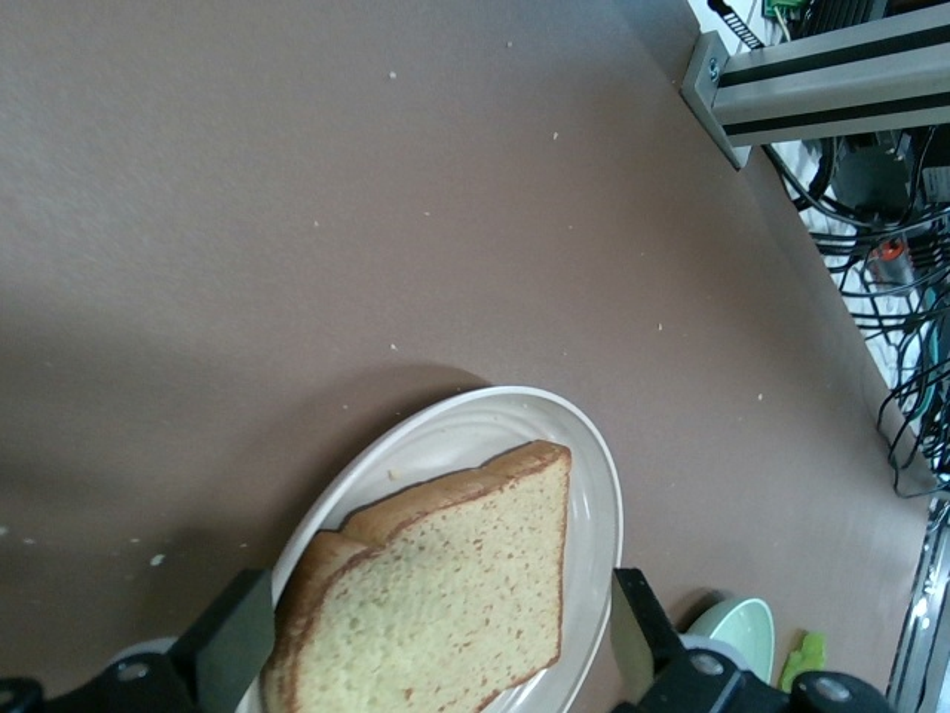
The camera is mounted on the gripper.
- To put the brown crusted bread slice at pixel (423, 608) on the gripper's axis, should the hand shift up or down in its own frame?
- Down.
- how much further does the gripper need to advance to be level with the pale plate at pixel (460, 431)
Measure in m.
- 0.072 m.
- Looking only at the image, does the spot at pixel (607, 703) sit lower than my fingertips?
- Yes.
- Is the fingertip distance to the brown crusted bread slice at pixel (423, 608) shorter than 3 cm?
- No.
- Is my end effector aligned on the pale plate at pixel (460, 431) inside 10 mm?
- No.
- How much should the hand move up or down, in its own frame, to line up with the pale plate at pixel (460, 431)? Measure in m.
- 0.028 m up.
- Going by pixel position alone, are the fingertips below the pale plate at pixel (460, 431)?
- Yes.
